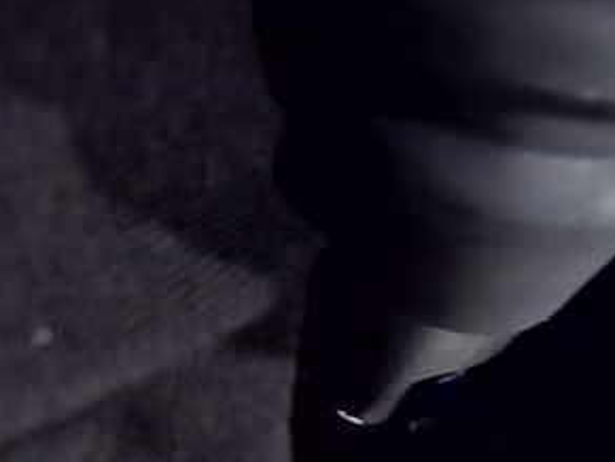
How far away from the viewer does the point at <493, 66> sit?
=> 57mm
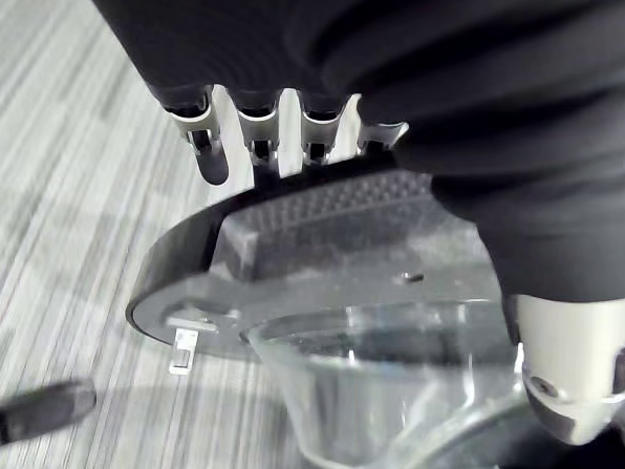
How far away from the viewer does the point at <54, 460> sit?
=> 455mm
